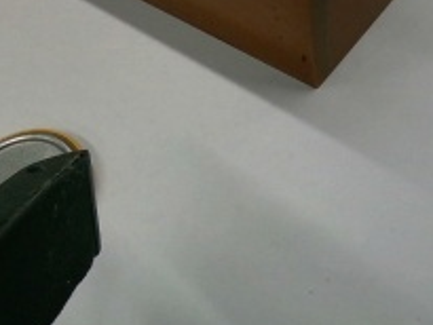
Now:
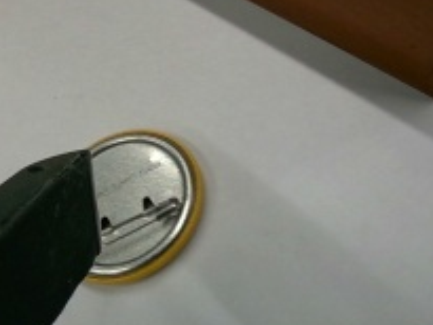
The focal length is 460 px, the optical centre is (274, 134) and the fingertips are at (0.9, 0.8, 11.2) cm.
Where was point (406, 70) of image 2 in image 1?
[283, 61]
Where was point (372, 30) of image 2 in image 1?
[247, 24]
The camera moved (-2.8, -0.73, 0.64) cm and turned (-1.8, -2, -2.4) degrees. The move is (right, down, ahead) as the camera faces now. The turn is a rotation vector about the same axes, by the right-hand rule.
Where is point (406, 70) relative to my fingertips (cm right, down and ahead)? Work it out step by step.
Same point in image 1: (283, 61)
Lens distortion: small
Without the rotation = (283, 61) rotated by (1.8, 2, 2.4) degrees = (303, 47)
Shift in x = 303 - 406 = -103 px
Pixels from centre = 303 - 274 = 29 px
Depth = (focal length · move right - pixels from centre · move ahead) / shift = (460 · (-2.8) - 29 · 0.64) / (-103) = (-1288 - 18.56) / (-103) = -1306.56 / (-103) = 12.7 cm
Right of the camera = (x - centre x) · depth / focal length = (406 - 274) · 12.7 / 460 = 3.6 cm
Down from the camera = (y - centre y) · depth / focal length = (70 - 134) · 12.7 / 460 = -1.8 cm
Offset = (right, down, depth) - fingertips = (3.6, -1.8, 12.7) - (0.9, 0.8, 11.2) = (2.7, -2.6, 1.5) cm
Is that point where the fingertips would close? no
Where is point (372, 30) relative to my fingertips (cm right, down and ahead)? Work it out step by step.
Same point in image 1: (247, 24)
Lens distortion: small
Without the rotation = (247, 24) rotated by (1.8, 2, 2.4) degrees = (268, 8)
Shift in x = 268 - 372 = -104 px
Pixels from centre = 268 - 274 = -6 px
Depth = (focal length · move right - pixels from centre · move ahead) / shift = (460 · (-2.8) - (-6) · 0.64) / (-104) = (-1288 - (-3.84)) / (-104) = -1284.16 / (-104) = 12.3 cm
Right of the camera = (x - centre x) · depth / focal length = (372 - 274) · 12.3 / 460 = 2.6 cm
Down from the camera = (y - centre y) · depth / focal length = (30 - 134) · 12.3 / 460 = -2.8 cm
Offset = (right, down, depth) - fingertips = (2.6, -2.8, 12.3) - (0.9, 0.8, 11.2) = (1.7, -3.6, 1.1) cm
Is that point where the fingertips would close? no
